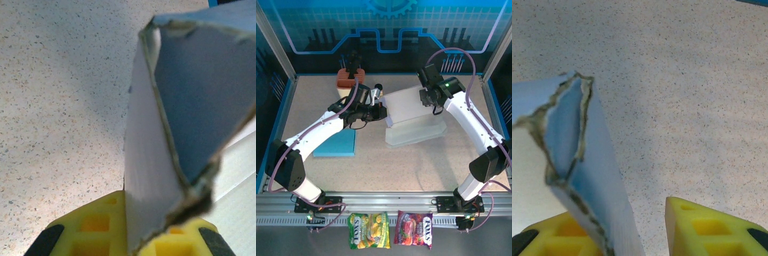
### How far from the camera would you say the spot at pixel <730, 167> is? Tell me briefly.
Depth: 0.381 m.

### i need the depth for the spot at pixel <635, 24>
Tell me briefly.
0.390 m or so.

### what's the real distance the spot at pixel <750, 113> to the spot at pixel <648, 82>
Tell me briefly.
Estimated: 0.209 m.

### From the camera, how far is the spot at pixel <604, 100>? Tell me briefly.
Around 0.354 m.

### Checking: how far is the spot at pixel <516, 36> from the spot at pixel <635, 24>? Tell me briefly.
roughly 0.206 m

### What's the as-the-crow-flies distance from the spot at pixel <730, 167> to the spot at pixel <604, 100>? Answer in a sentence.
It's about 0.256 m.

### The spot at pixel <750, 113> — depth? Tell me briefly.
Around 0.408 m.

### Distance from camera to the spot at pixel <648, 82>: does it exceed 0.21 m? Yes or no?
Yes

